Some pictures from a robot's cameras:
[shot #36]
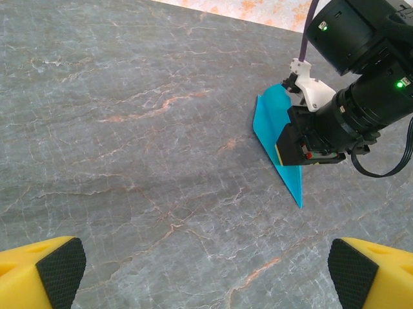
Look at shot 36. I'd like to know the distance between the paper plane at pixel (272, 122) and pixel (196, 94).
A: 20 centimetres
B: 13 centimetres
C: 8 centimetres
B
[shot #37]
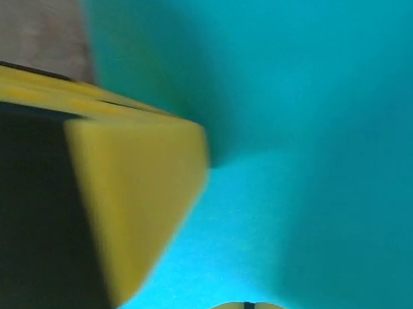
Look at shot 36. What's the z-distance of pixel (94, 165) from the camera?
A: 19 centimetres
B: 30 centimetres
B
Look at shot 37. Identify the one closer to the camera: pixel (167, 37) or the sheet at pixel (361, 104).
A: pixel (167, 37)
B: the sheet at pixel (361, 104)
B
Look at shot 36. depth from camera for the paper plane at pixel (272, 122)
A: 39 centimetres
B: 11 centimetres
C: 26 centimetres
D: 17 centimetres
A
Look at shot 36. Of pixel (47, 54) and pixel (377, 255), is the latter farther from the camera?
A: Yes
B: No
B
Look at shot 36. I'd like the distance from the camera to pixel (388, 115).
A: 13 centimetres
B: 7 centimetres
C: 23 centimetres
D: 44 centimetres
C
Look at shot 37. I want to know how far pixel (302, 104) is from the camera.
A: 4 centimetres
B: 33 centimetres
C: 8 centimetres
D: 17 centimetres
C
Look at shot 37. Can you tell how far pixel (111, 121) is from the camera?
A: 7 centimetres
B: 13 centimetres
A
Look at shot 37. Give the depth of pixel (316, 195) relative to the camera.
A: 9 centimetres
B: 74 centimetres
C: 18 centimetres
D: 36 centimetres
A
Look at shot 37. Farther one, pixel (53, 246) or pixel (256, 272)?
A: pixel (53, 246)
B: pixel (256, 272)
B
